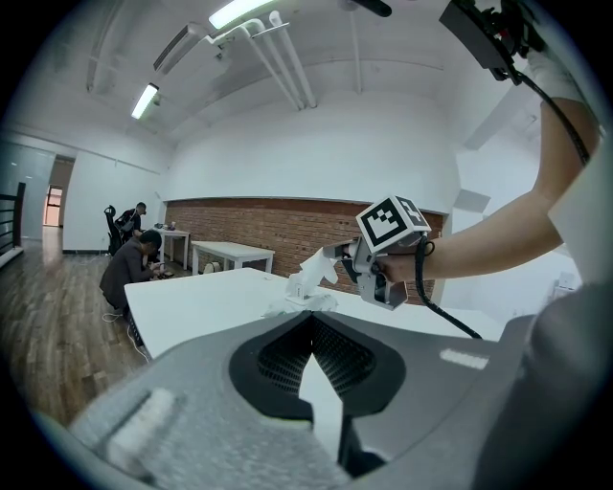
Camera-to-spot at pixel [302, 250] range (m)?
1.66 meters
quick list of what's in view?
People, white tables, brick wall, handheld gripper, crumpled white material, ceiling lights
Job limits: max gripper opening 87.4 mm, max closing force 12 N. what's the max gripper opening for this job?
The max gripper opening is 87.4 mm.
Please determine how far apart the brick wall at [259, 228] and the spot at pixel [414, 156] are. Answer in m.
2.01 meters
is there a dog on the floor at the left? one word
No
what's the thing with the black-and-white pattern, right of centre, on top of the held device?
A cube with fiducial markers
